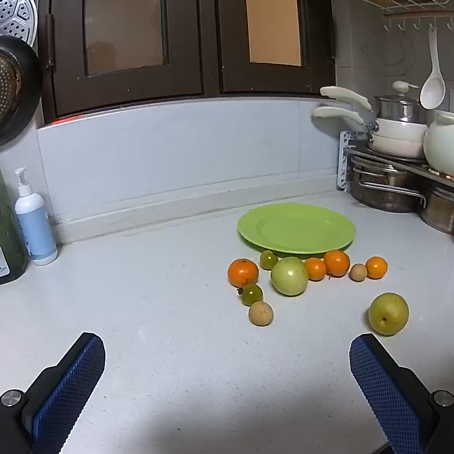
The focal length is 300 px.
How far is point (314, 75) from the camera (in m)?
0.69
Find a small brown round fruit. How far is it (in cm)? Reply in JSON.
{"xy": [261, 314], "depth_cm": 33.0}
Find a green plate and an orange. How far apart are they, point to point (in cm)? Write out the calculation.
Green plate: at (288, 227), depth ~ 56.7 cm
Orange: at (242, 272), depth ~ 39.3 cm
Gap in the image plane ~ 12.3 cm
Depth gap = 56.7 - 39.3 = 17.4 cm
Total distance = sqrt(gap in the image plane**2 + depth gap**2) = sqrt(12.3**2 + 17.4**2) = 21.3 cm
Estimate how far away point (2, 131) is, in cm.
39.3
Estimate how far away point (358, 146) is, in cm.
68.3
